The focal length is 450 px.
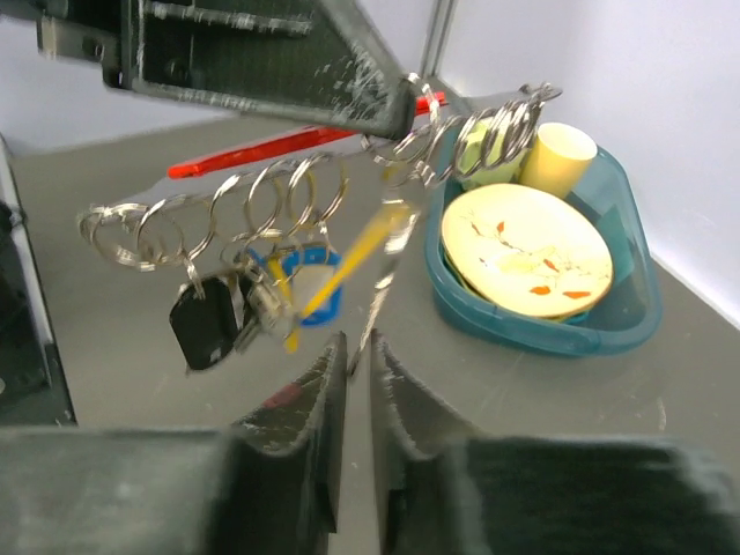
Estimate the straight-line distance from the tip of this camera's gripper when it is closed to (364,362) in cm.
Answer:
32.1

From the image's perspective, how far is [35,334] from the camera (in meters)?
0.42

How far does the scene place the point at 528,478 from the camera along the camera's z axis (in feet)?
0.11

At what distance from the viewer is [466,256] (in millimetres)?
524

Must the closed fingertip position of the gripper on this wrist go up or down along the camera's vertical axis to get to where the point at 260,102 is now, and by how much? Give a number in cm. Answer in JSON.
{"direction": "up", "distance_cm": 7.2}

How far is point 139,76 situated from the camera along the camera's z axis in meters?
0.13

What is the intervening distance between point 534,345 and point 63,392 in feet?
1.42

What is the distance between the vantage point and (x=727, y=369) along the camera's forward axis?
0.53 meters

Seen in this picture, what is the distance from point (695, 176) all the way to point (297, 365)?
55.8cm

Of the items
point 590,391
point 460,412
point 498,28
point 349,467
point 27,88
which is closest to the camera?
point 349,467

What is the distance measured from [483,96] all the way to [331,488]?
2.847 ft

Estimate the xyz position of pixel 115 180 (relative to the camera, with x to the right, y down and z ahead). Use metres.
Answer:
(-0.326, -0.128, 0.575)

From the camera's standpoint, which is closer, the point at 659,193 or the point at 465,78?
the point at 659,193

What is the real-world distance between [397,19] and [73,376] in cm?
74.6

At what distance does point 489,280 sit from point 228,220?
32.3 cm

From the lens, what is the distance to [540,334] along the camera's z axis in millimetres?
427

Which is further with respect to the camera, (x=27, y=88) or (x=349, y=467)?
(x=27, y=88)

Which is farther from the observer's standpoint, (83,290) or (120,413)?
(83,290)

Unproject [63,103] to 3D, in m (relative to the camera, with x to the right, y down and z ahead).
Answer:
(-0.414, -0.240, 0.603)

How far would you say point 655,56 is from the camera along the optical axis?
1.890ft

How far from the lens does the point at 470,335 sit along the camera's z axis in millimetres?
504

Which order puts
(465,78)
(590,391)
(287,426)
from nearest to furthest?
(287,426)
(590,391)
(465,78)

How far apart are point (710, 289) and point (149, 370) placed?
0.69 m

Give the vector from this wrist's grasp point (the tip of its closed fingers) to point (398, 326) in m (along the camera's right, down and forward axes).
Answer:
(0.035, 0.029, 0.348)

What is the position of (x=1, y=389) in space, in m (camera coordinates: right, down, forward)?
(-0.318, 0.093, 0.387)

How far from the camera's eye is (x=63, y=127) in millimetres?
624

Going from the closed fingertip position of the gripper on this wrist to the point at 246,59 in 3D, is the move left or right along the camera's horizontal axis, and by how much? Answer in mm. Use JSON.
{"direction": "left", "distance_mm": 32}
